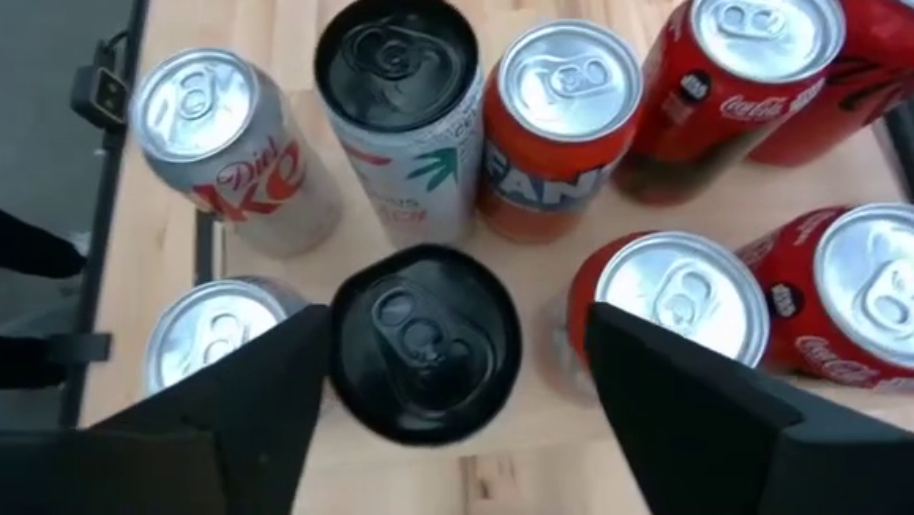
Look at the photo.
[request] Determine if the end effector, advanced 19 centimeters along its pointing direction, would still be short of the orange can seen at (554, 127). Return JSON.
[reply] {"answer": false}
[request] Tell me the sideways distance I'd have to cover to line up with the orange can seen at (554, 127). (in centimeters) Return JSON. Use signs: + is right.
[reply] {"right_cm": 4.2}
